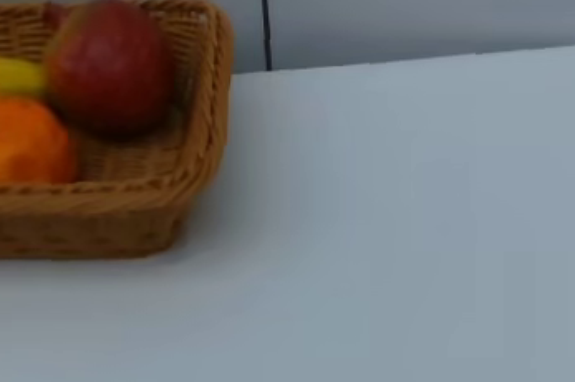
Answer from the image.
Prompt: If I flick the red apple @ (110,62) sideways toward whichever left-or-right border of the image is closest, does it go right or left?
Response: left

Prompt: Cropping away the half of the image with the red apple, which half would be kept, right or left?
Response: right

